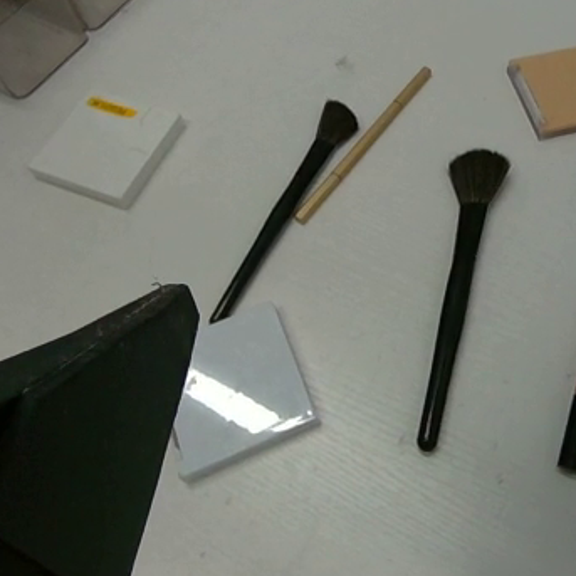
Left/right direction to push the large black brush at x=459, y=294 to the wooden stick at x=363, y=143: left.
between the tan square compact at x=570, y=89 and the slim black brush at x=284, y=212, the one farther from the fingertips is the tan square compact.
The way the large black brush at x=459, y=294 must go, vertically in the frame, to land at the tan square compact at x=570, y=89 is up.
